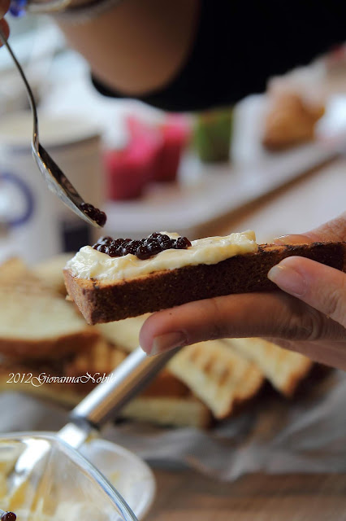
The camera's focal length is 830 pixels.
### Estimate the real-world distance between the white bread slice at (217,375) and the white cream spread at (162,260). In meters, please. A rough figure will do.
approx 0.15 meters

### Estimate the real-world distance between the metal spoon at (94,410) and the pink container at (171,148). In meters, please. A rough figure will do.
approx 0.41 meters

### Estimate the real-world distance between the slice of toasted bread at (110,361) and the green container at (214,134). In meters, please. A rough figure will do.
approx 0.39 meters

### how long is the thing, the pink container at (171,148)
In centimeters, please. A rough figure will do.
Roughly 6 centimeters at its longest.

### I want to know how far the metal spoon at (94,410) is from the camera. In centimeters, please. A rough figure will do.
Somewhere near 42 centimeters.

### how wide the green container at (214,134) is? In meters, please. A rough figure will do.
Something like 0.04 meters.

